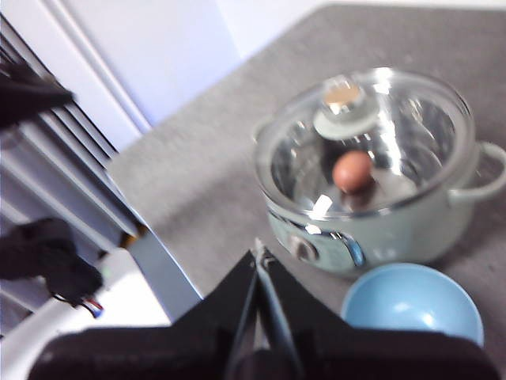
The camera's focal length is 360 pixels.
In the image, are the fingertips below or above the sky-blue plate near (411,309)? above
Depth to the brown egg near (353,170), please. 440 mm
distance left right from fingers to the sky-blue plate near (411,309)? right by 160 mm
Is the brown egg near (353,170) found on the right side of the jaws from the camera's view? yep
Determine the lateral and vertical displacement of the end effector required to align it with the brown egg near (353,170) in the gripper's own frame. right by 117 mm, down by 66 mm
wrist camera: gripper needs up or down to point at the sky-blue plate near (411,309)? down
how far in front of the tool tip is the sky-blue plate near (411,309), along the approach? 189 mm
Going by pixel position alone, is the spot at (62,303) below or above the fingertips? below
